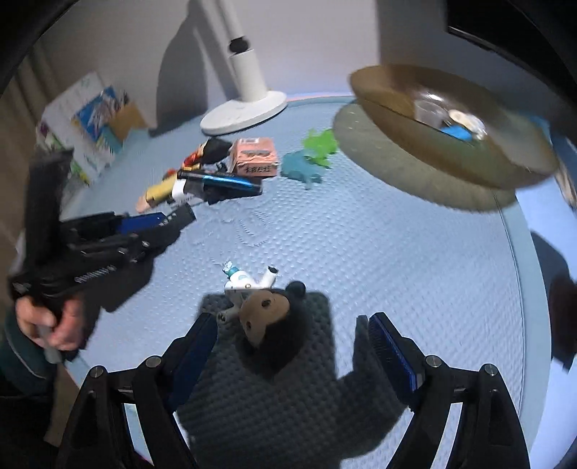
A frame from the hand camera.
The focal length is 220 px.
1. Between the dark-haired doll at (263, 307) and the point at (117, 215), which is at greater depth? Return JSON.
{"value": "point at (117, 215)"}
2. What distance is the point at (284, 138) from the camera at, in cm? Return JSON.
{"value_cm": 26.0}
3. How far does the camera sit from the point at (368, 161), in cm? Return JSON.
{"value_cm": 20.8}
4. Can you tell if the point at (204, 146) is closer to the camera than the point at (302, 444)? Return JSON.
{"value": false}
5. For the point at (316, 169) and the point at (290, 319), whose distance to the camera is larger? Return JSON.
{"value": "point at (316, 169)"}
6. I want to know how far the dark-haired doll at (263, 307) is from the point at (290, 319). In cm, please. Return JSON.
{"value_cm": 1.6}
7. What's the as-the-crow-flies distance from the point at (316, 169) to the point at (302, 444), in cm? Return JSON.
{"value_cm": 23.2}
